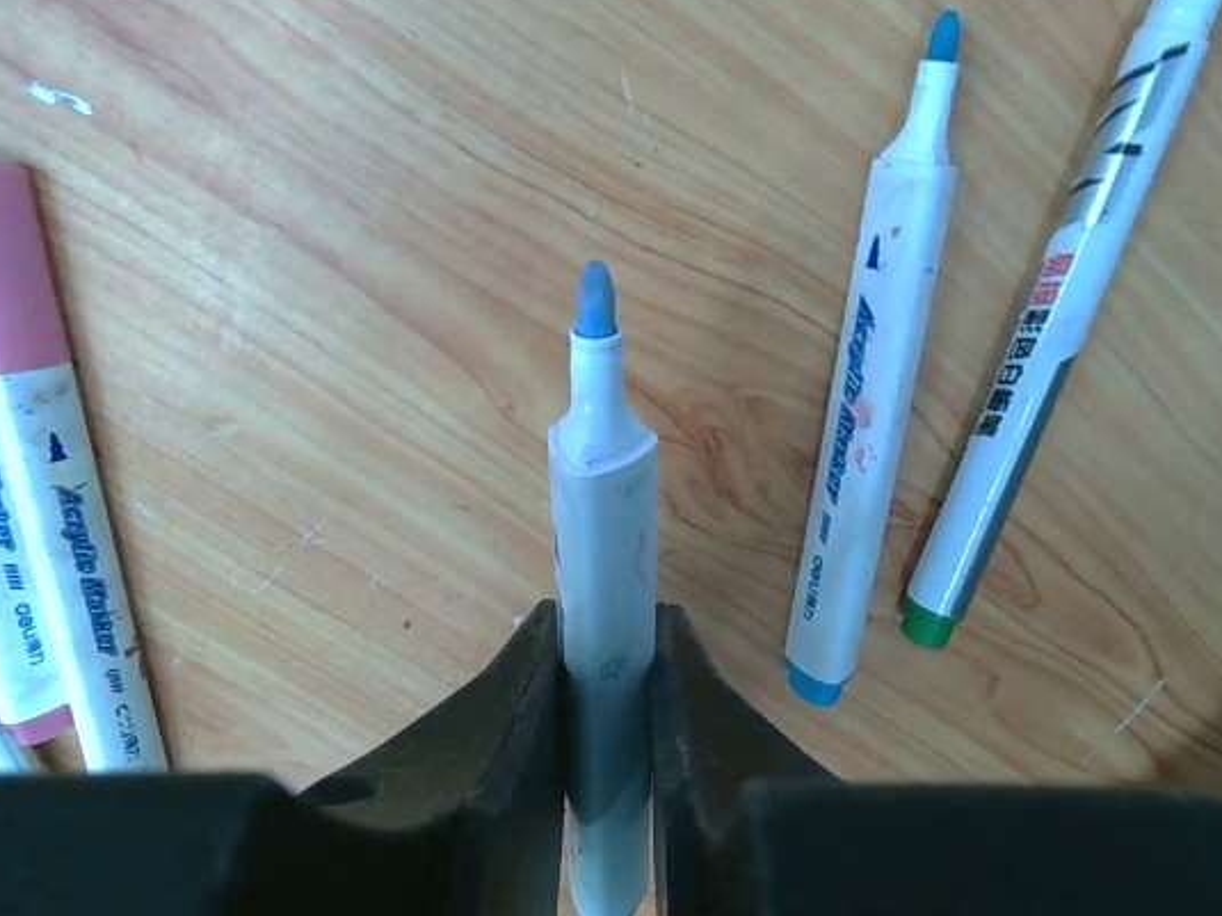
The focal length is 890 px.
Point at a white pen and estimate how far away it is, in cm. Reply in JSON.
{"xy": [914, 174], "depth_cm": 12.6}
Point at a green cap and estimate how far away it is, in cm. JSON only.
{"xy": [928, 629], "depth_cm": 15.5}
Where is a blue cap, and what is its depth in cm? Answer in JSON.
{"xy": [818, 693], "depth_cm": 15.9}
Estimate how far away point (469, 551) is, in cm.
16.0
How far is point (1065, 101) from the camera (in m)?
0.130
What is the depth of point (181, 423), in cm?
15.1
